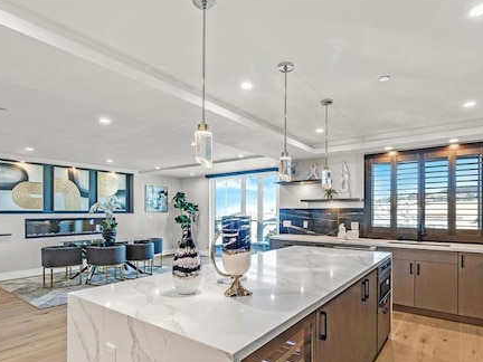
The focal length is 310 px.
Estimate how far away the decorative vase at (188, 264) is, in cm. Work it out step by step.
Edges: (186, 225), (186, 295)
Real span ≈ 36.3 cm
Span in pixels = 295 - 225 = 70 px
Depth = focal length * real span / span in pixels = 310 * 36.3 / 70 = 160.8 cm
